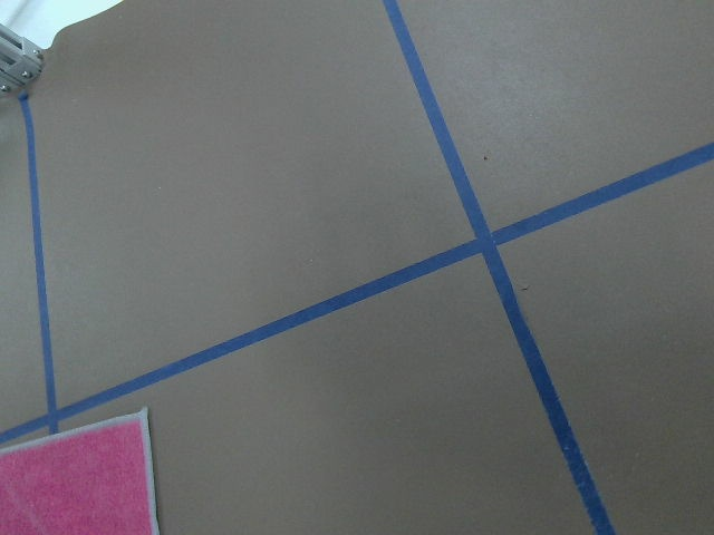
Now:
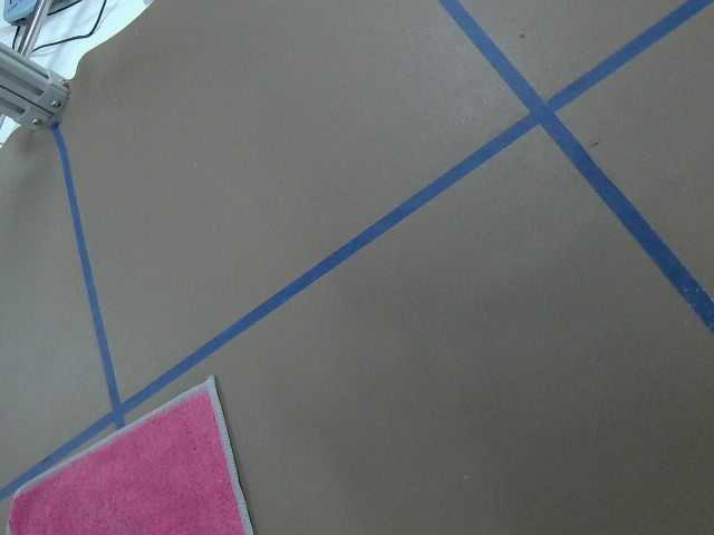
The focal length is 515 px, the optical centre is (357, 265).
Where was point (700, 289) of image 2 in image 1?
[576, 450]
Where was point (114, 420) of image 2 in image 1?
[48, 424]
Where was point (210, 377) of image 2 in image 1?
[144, 408]
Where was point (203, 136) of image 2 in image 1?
[172, 160]
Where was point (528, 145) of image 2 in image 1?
[467, 270]
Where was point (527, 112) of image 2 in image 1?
[473, 237]
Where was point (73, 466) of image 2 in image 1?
[4, 458]
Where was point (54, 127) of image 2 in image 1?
[22, 100]
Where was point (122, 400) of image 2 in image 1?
[58, 407]
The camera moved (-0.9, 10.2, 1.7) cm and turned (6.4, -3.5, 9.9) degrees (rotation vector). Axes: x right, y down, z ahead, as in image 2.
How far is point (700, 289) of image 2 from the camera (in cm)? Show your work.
Match in image 1: (576, 450)
Lens distortion: small
Corrected for the turn = (576, 450) rotated by (-6.4, 3.5, -9.9) degrees = (661, 477)
Disparity in y = 477 - 289 = 188 px
Pixels from centre = 477 - 265 = 212 px
Depth = (focal length × move down - pixels from centre × move ahead) / disparity = (515 × 10.2 - 212 × 1.7) / 188 = (5253 - 360.4) / 188 = 4892.6 / 188 = 26.0 cm
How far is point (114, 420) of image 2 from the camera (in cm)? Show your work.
Match in image 1: (48, 424)
Lens distortion: small
Corrected for the turn = (48, 424) rotated by (-6.4, 3.5, -9.9) degrees = (113, 533)
Disparity in y = 533 - 420 = 113 px
Pixels from centre = 533 - 265 = 268 px
Depth = (focal length × move down - pixels from centre × move ahead) / disparity = (515 × 10.2 - 268 × 1.7) / 113 = (5253 - 455.6) / 113 = 4797.4 / 113 = 42.5 cm
